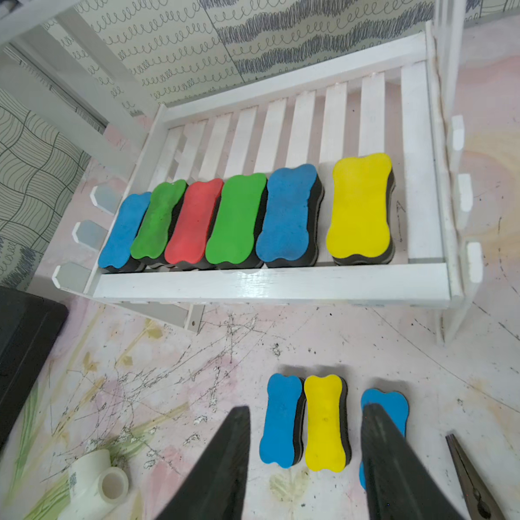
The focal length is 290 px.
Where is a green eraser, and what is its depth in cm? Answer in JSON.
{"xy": [166, 197], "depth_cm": 24.9}
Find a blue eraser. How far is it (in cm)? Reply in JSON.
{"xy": [281, 443], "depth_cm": 26.4}
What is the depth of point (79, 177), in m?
0.678
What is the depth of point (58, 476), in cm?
35.7
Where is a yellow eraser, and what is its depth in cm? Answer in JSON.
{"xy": [327, 443], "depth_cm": 25.1}
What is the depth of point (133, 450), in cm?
33.6
